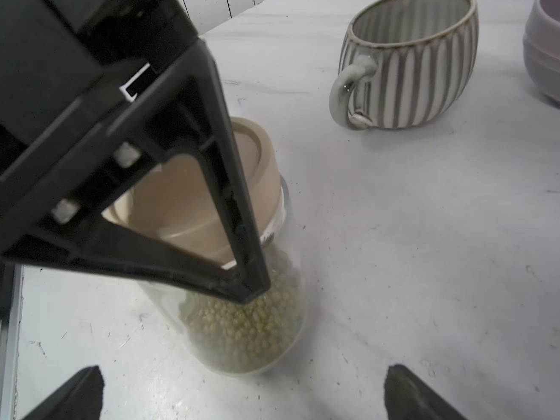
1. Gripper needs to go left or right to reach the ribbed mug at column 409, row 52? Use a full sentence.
From the hand's current position, the ribbed mug at column 409, row 52 is to the right.
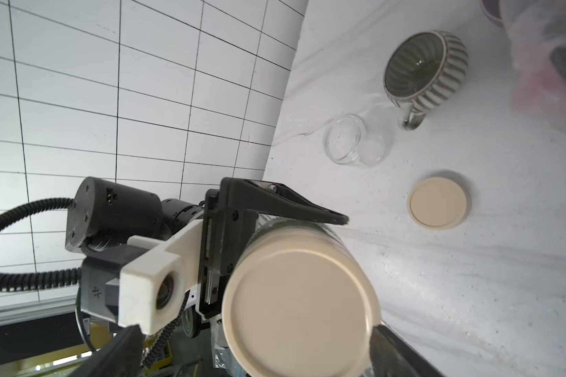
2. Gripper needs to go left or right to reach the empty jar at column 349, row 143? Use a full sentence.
From the hand's current position, the empty jar at column 349, row 143 is to the right.
